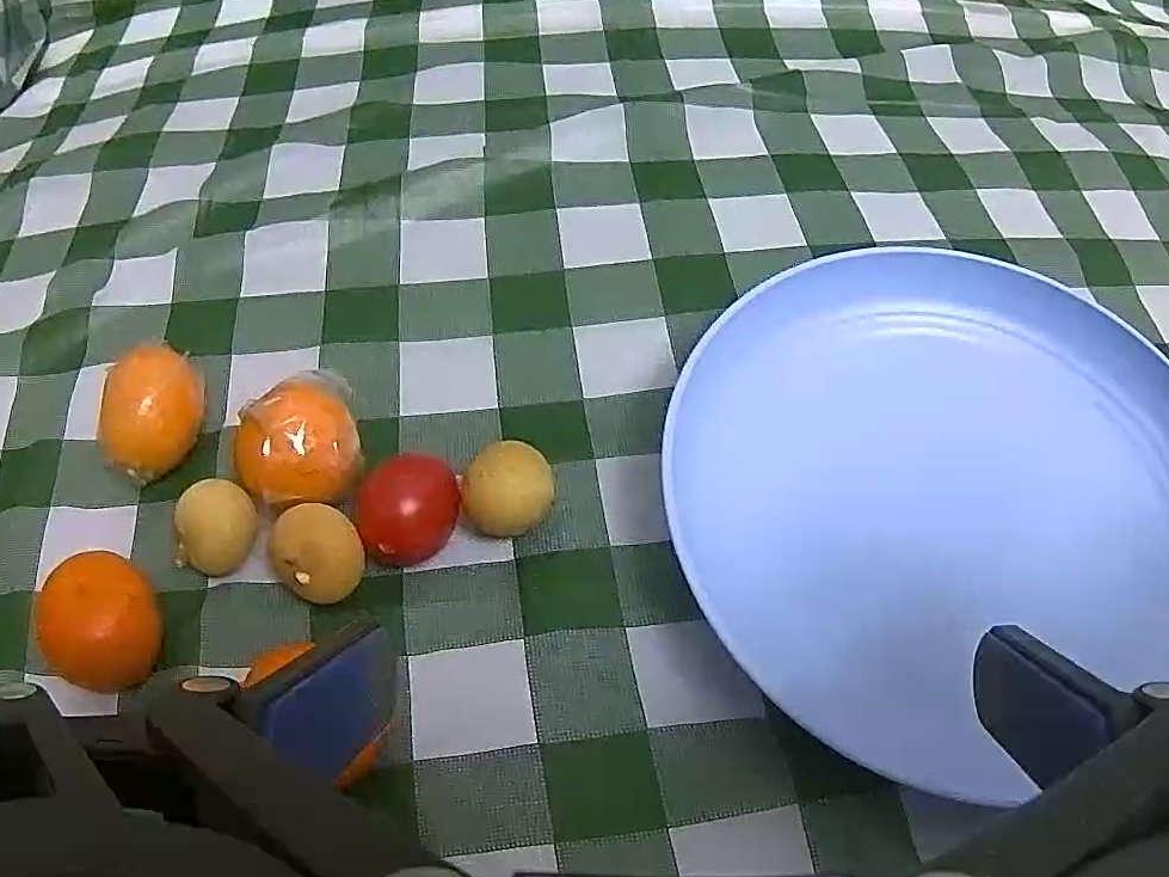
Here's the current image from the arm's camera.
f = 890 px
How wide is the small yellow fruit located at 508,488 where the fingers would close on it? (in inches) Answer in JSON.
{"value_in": 1.1}
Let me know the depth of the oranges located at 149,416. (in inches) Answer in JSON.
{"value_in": 9.1}
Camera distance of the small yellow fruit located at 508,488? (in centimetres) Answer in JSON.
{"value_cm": 24.1}
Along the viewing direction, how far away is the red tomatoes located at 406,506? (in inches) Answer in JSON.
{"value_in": 9.1}
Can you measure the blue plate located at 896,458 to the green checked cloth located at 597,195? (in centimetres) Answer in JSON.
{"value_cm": 15.9}
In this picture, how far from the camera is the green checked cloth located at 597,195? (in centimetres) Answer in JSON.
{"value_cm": 34.5}
